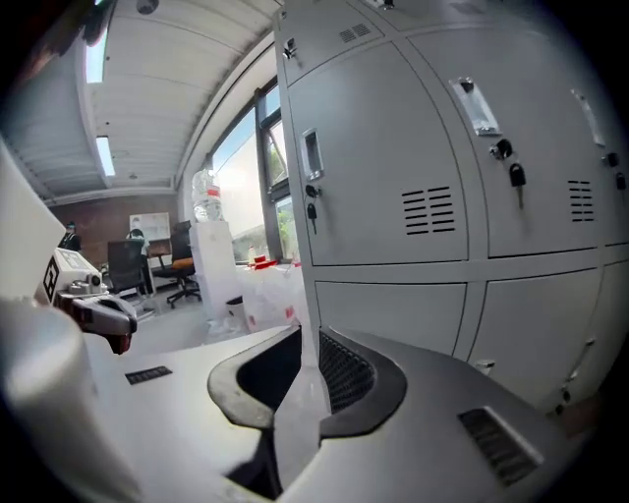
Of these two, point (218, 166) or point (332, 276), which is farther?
point (218, 166)

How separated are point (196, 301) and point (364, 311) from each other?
7.936ft

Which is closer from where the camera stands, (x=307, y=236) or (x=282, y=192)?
(x=307, y=236)

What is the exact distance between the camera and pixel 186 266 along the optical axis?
1.811 meters

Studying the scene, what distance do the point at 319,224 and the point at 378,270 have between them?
13.0 cm

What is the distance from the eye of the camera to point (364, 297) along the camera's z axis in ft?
0.792

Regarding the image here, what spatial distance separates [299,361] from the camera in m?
0.095

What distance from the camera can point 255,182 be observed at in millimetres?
1550

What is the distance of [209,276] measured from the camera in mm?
1019

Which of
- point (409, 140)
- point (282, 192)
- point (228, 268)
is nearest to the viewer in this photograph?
point (409, 140)

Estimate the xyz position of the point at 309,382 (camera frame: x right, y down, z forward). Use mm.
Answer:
(-12, 547, 513)

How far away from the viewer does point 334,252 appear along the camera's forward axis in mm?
262

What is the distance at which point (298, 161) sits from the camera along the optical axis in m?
0.272

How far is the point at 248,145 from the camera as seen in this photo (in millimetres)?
1558

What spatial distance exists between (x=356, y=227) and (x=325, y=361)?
19.1cm

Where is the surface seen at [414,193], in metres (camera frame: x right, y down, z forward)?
(0.139, -0.082, 0.170)

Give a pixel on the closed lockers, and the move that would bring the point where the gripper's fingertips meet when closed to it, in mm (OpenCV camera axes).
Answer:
(383, 167), offset (112, -178, 80)

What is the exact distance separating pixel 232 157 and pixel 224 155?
13.80 inches
